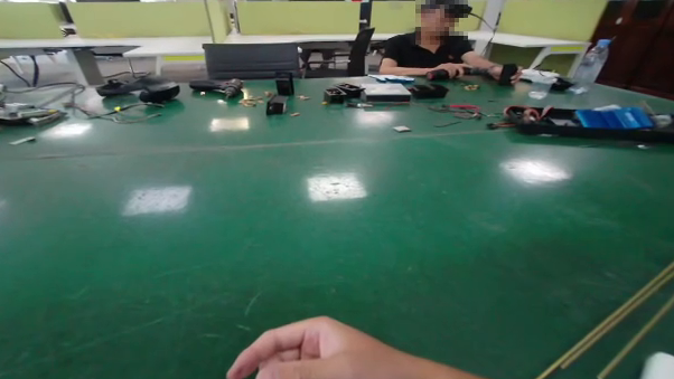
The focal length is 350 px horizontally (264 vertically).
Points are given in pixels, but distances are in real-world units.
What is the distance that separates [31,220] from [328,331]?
0.525m

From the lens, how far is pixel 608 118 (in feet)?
2.894

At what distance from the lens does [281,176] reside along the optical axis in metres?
0.667

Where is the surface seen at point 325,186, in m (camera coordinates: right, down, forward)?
(-0.024, -0.009, 0.633)

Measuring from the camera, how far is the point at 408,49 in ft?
5.690

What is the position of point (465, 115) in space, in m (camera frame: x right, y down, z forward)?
(0.372, -0.291, 1.017)

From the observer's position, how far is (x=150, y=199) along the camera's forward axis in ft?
1.878

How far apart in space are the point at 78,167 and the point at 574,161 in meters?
1.016

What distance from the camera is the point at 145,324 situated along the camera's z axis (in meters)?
0.367

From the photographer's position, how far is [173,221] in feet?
1.714

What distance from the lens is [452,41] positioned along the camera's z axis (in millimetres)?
1631

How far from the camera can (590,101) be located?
1253mm

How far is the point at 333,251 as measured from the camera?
47.6 cm

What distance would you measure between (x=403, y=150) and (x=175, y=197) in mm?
495

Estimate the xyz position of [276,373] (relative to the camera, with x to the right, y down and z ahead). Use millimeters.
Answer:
(-40, 156, 238)
